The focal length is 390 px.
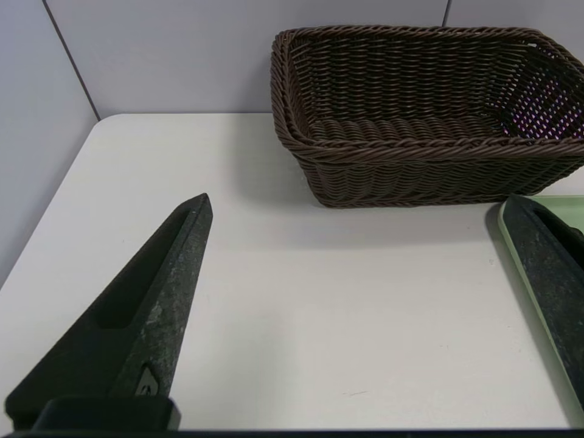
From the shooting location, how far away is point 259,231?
0.367 meters

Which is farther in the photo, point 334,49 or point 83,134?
point 83,134

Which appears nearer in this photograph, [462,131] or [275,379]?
[275,379]

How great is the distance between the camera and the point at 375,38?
15.88 inches

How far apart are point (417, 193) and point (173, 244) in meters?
0.301

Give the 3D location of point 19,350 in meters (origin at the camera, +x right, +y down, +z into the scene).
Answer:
(-0.199, 0.096, 0.303)

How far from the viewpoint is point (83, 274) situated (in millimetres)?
344

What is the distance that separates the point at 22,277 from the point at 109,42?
254mm

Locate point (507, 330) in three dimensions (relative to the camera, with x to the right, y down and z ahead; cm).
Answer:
(16.8, 8.7, 29.2)

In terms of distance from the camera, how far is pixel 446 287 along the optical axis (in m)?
0.319

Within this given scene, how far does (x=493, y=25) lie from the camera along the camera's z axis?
0.404 m

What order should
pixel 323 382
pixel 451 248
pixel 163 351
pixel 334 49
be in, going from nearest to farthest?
pixel 163 351 → pixel 323 382 → pixel 451 248 → pixel 334 49

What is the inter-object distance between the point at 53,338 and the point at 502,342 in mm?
339

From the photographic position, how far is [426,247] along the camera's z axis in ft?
1.139

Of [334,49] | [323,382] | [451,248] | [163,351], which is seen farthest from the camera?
[334,49]

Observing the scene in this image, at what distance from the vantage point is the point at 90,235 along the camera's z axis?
1.223 feet

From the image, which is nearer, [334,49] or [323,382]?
[323,382]

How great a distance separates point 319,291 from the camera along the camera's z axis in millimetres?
322

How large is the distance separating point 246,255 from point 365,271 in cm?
10.5

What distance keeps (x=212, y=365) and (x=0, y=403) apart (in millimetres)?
141

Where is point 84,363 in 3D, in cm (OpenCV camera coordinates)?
(-3.4, 2.4, 6.8)

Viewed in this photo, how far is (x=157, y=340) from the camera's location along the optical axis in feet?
0.267

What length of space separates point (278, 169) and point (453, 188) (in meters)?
0.180
